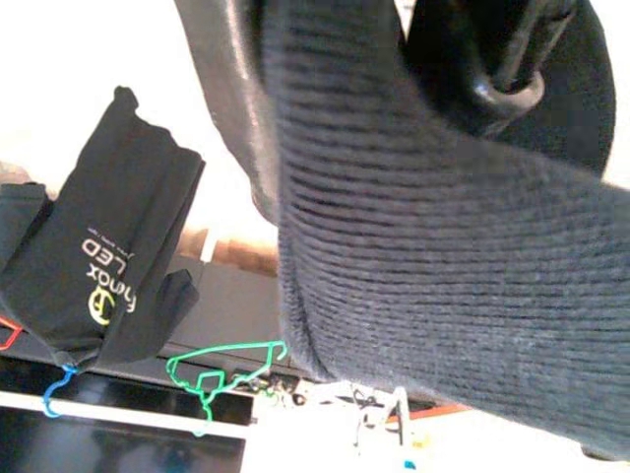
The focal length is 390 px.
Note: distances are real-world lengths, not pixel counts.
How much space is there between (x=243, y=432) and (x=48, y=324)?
15.72 inches

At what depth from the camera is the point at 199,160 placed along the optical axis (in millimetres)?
1020

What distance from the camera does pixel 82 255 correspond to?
2.481 ft

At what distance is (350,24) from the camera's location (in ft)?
0.17

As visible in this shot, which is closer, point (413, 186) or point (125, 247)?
point (413, 186)

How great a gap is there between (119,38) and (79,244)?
522 mm

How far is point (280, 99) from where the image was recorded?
0.189ft

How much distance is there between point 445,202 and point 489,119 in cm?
2.1

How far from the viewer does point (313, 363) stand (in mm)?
75

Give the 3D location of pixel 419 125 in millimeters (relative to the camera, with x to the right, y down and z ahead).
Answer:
(15, -16, 54)

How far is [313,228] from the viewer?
0.209ft

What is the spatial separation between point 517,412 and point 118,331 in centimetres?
85.3

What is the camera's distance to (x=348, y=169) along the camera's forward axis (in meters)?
0.06

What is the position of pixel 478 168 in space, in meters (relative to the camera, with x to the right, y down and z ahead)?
(0.023, -0.011, 0.055)

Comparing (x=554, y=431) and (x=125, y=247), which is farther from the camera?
(x=125, y=247)

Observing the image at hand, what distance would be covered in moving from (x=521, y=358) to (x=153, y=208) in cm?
94.0

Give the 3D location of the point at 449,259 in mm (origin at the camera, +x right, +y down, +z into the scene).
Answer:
(20, 2, 58)

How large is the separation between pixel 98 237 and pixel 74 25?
1.744 feet

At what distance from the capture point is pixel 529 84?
0.213 feet

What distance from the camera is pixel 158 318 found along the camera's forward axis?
0.87 meters

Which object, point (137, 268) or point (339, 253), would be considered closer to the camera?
point (339, 253)
